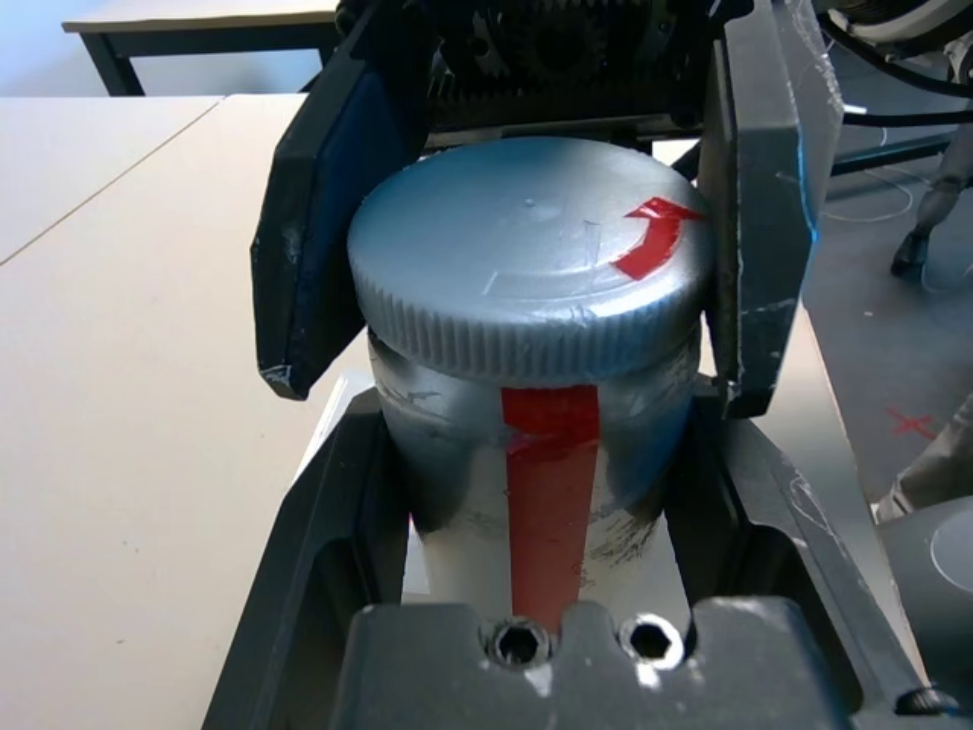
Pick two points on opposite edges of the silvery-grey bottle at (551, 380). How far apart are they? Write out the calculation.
Real size ~ 4.8 cm
Opposite edges: (384, 409), (699, 356)
Size in the image = sqrt((699 - 384)**2 + (409 - 356)**2) = 319 px
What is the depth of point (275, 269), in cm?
9.0
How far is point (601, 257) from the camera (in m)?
0.08
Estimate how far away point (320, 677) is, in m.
0.07
